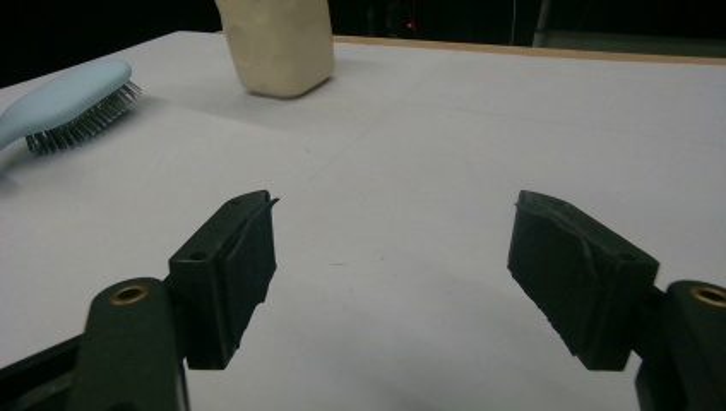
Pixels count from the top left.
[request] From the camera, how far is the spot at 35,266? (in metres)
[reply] 0.202
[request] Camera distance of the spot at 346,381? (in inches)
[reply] 5.4
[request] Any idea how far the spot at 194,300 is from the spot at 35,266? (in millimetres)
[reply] 199
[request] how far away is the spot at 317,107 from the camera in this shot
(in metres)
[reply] 0.335
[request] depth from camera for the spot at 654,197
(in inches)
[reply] 7.8
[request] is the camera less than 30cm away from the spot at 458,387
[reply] yes
